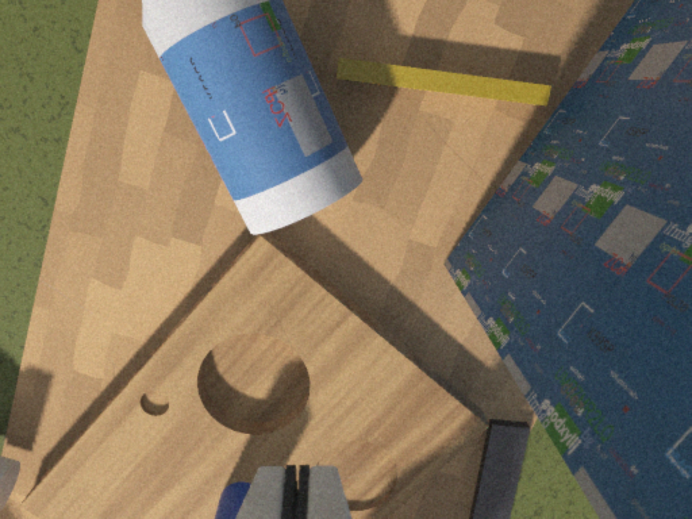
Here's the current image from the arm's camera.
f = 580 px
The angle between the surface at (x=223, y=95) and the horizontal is 14 deg.
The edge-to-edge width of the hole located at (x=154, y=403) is 1.4 cm.
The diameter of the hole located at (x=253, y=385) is 5.3 cm.
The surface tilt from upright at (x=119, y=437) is 90 deg.
